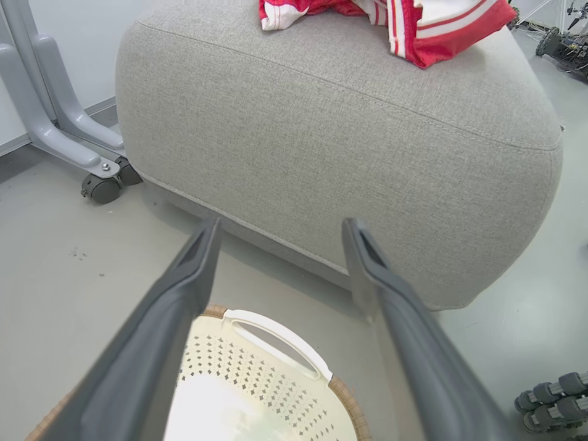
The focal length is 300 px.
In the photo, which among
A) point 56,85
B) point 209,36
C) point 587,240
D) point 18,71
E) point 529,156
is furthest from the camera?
point 587,240

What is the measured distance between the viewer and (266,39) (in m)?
0.314

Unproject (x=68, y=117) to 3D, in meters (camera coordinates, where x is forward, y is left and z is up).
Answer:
(0.553, 0.445, 0.204)

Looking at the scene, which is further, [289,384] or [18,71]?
[18,71]

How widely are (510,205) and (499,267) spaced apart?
0.079 m

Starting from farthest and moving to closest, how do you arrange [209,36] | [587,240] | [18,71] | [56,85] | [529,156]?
[587,240]
[56,85]
[18,71]
[209,36]
[529,156]

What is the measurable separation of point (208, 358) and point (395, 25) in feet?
1.353

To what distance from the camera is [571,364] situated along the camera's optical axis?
0.503 m

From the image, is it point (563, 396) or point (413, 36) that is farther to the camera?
point (563, 396)

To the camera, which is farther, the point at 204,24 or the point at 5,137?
the point at 5,137

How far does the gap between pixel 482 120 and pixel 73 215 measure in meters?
0.617

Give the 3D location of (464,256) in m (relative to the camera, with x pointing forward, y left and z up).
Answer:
(0.321, -0.175, -0.037)

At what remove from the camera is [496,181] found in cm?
28.2

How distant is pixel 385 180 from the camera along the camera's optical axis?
0.303m

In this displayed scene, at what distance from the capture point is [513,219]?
0.296 m

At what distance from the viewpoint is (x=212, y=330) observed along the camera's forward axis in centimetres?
31.0

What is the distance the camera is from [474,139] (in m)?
0.279

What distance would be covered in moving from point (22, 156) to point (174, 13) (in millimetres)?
501

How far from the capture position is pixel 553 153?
0.286 metres

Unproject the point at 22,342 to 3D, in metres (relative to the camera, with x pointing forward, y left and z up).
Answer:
(0.362, 0.354, -0.161)

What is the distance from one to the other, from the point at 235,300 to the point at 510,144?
0.391m

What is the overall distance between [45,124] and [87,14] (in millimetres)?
229

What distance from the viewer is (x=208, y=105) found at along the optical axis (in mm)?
329
